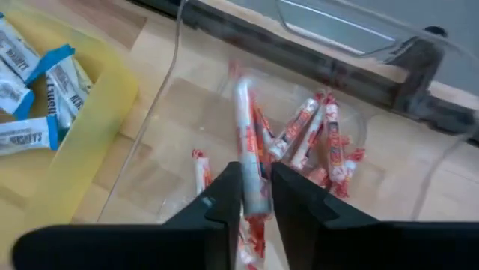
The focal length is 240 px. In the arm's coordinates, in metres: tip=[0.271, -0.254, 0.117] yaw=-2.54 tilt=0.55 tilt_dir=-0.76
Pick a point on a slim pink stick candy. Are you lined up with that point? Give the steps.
Slim pink stick candy: at (247, 127)
Going straight down, the gripper lands at: (261, 174)
Gap right in the image ≈ -0.006 m
Gap up in the image ≈ 0.021 m
Image right, in the arm's axes = (cos(yaw), sin(yaw)) = (cos(-2.54), sin(-2.54)) = (-0.824, -0.566)
Image up, in the arm's axes = (-sin(yaw), cos(yaw)) = (0.566, -0.824)
Move = gap right × image right + gap up × image up = -0.006 × (-0.824, -0.566) + 0.021 × (0.566, -0.824) = (0.017, -0.014) m
Target = tip + move = (0.271, -0.254) + (0.017, -0.014) = (0.288, -0.268) m
Distance to move = √(0.017² + (-0.014)²) = 0.022 m
Lined up (within 0.02 m)? 0.022 ≥ 0.02, so no
